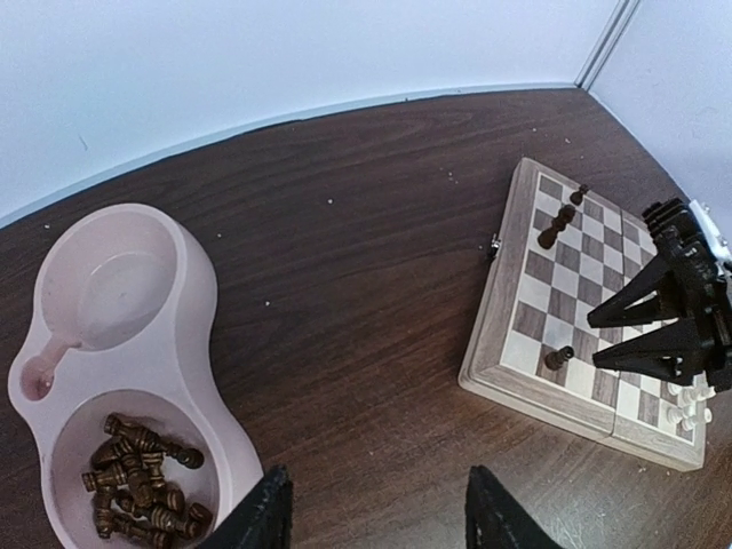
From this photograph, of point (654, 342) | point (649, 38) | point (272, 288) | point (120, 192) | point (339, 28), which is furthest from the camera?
point (649, 38)

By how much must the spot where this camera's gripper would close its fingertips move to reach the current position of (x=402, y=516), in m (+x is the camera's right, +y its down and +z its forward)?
(0.017, 0.112, 0.148)

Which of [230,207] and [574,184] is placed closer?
[230,207]

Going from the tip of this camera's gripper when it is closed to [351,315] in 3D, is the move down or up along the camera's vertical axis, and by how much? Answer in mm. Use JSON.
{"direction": "up", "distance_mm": 29}

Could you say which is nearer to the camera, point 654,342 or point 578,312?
point 654,342

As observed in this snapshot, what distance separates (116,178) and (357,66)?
12.56 inches

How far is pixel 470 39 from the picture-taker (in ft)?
1.54

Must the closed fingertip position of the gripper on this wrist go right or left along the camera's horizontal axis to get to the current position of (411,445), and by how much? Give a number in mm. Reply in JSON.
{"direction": "right", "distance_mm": 25}

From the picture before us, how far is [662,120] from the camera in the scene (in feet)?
1.83

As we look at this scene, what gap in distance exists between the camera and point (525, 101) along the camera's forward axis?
54.6cm

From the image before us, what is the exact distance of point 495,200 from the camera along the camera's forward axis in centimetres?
40.9

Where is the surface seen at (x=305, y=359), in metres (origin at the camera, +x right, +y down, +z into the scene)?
(-0.054, 0.057, 0.289)

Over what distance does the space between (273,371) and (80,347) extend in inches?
6.14

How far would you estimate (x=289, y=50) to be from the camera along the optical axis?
1.218 ft

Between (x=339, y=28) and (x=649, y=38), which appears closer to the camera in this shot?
(x=339, y=28)

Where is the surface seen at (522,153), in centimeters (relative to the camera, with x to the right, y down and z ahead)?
(19.3, -17.5, 46.6)

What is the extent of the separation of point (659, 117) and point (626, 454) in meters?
0.64

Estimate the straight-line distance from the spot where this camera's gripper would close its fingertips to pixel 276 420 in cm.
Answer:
19.0

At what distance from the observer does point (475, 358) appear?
285mm

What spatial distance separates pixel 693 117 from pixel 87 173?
95.0 centimetres

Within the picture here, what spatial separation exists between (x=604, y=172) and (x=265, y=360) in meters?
0.53

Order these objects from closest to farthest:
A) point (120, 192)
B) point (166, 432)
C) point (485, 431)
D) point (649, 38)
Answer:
point (166, 432) < point (485, 431) < point (120, 192) < point (649, 38)

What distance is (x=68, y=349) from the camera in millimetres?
206

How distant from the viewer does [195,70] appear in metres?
0.33

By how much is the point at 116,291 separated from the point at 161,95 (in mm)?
216

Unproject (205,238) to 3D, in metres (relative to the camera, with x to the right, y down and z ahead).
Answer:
(-0.157, -0.043, 0.327)

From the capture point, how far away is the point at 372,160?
1.338 ft
